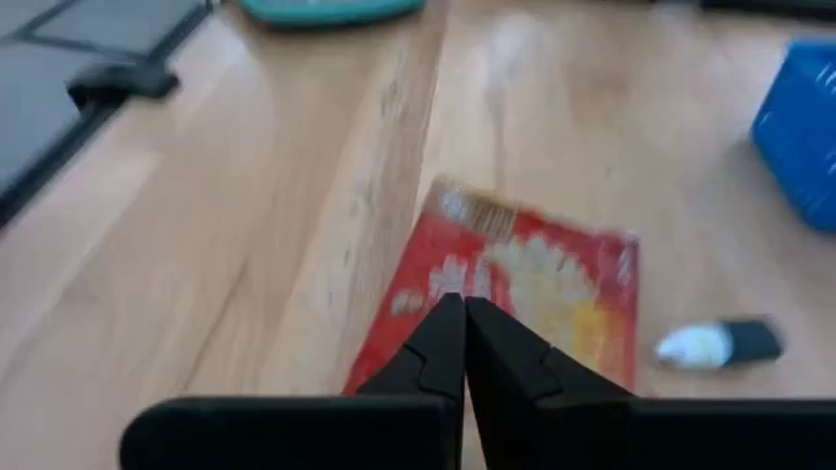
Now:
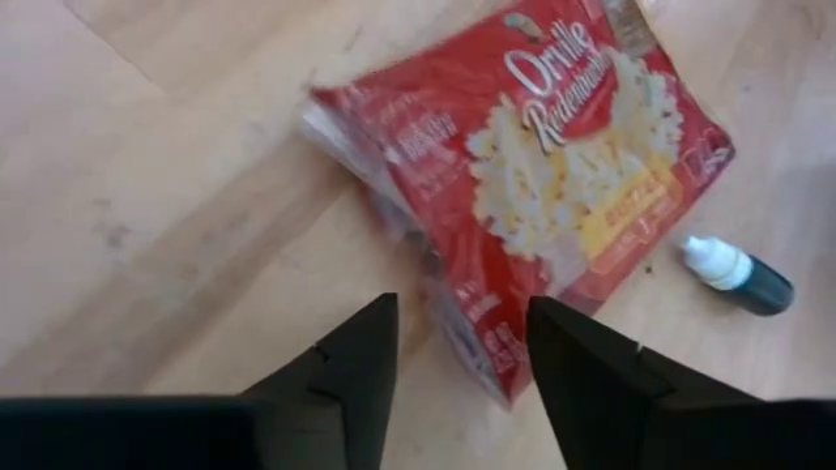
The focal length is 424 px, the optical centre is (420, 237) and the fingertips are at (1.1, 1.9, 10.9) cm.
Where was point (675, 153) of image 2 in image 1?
[589, 290]
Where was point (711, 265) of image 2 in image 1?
[692, 357]
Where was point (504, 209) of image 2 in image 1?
out of view
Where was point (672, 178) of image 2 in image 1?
[602, 314]
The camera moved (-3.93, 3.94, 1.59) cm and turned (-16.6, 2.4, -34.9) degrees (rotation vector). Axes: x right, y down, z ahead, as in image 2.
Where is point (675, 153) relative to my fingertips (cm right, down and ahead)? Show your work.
Match in image 1: (589, 290)
Lens distortion: small
With the camera's turn undone = (589, 290) rotated by (16.6, -2.4, 34.9) degrees = (543, 253)
Disparity in x = 543 - 675 = -132 px
Pixels from centre = 543 - 420 = 123 px
Depth = (focal length · move right - pixels from centre · move ahead) / disparity = (424 · (-3.93) - 123 · 1.59) / (-132) = (-1666.32 - 195.57) / (-132) = -1861.89 / (-132) = 14.1 cm
Right of the camera ≈ 8.6 cm
Down from the camera ≈ -2.8 cm
From the fingertips = (right, down, depth) - fingertips = (8.6, -2.8, 14.1) - (1.1, 1.9, 10.9) = (7.5, -4.7, 3.2) cm
Would the fingertips close on that exact spot? no
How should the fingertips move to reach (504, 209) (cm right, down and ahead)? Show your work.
Match in image 1: out of view, so can't triangulate
Depth ≈ 11.5 cm
Right of the camera = (x - centre x) · depth / focal length = (504 - 420) · 11.5 / 424 = 2.3 cm
Down from the camera = (y - centre y) · depth / focal length = (209 - 237) · 11.5 / 424 = -0.8 cm
From the fingertips = (right, down, depth) - fingertips = (2.3, -0.8, 11.5) - (1.1, 1.9, 10.9) = (1.2, -2.7, 0.6) cm
Would the fingertips close on that exact spot? no
